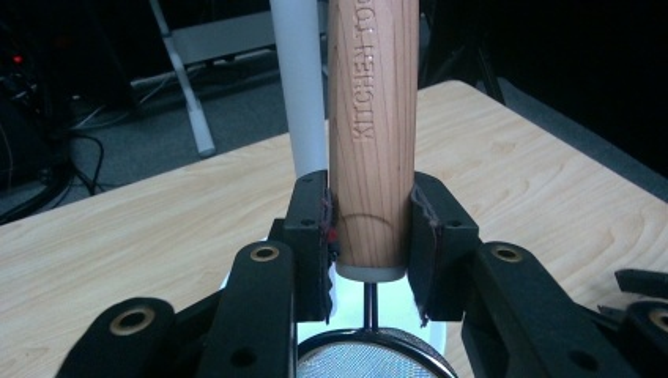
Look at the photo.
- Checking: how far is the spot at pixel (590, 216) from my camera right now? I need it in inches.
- The z-distance from the camera to the spot at pixel (590, 216) is 15.0 in.
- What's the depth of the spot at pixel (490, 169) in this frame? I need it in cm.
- The range from the camera to the spot at pixel (490, 169) is 44.0 cm.
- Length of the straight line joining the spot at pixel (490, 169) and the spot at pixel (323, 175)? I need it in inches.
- A straight line from the spot at pixel (490, 169) to the spot at pixel (323, 175) would be 15.2 in long.
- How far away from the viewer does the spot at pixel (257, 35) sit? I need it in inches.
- The camera is separated from the spot at pixel (257, 35) by 60.2 in.
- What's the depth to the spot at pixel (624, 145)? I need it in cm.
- The camera sees the spot at pixel (624, 145) at a depth of 114.5 cm.
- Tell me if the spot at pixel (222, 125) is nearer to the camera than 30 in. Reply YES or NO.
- NO
